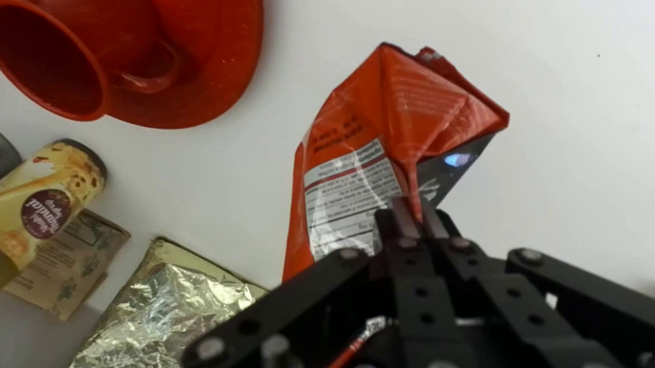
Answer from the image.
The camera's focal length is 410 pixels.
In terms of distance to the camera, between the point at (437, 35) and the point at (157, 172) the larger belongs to the point at (157, 172).
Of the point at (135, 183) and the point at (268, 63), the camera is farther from the point at (135, 183).
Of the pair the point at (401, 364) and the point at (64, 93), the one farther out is the point at (64, 93).
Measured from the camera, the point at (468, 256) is 12.3 cm away.
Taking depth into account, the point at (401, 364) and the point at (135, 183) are 45.7 cm apart.
